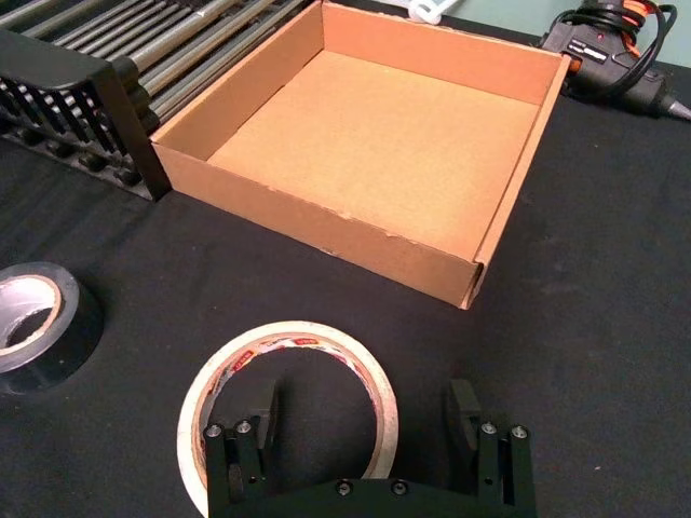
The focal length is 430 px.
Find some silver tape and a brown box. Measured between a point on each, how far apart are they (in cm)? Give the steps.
Silver tape: pixel (50, 345), depth ≈ 18.6 cm
Brown box: pixel (313, 216), depth ≈ 22.0 cm
Gap across the image ≈ 12.9 cm
Depth gap = 22.0 - 18.6 = 3.4 cm
Total distance = √(gap across the image² + depth gap²) = √(12.9² + 3.4²) = 13.3 cm
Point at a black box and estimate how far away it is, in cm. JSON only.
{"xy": [65, 70], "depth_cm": 19.9}
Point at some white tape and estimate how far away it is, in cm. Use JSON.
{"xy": [216, 378], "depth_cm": 19.3}
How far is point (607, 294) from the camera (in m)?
0.221
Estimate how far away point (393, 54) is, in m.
0.343
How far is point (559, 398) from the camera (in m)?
0.190
